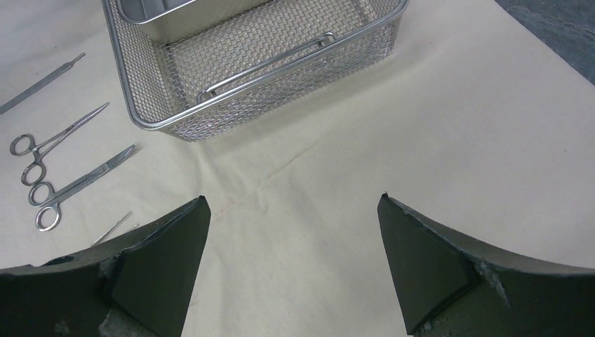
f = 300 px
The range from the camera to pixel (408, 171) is 271 millimeters.
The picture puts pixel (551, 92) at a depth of 267 millimeters.
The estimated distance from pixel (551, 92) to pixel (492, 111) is 53 millimeters.
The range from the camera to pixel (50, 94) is 357 millimeters.
